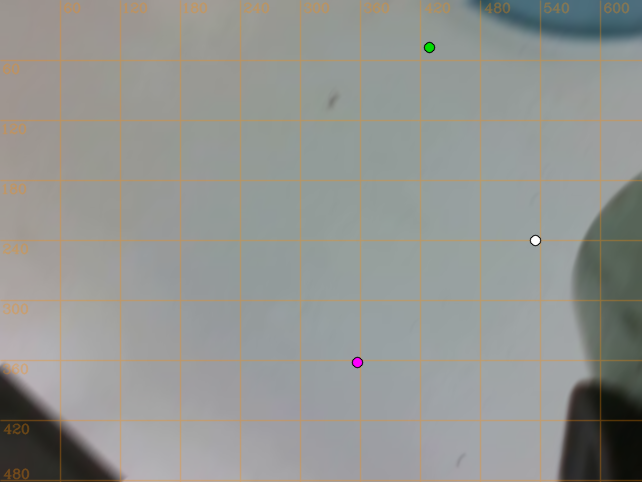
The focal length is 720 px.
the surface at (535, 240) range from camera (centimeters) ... 31.8
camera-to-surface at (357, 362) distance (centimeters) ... 33.1
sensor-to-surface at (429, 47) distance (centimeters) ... 33.7
